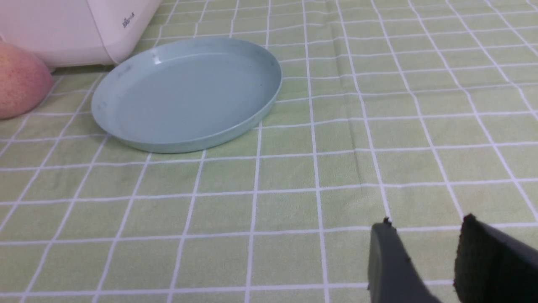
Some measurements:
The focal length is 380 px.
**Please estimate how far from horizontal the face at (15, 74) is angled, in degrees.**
72

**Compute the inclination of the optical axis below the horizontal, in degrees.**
42

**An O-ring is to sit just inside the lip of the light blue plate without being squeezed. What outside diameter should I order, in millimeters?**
178

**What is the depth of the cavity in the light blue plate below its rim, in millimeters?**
16

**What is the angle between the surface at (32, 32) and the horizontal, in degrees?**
86

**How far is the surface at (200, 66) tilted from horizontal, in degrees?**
1

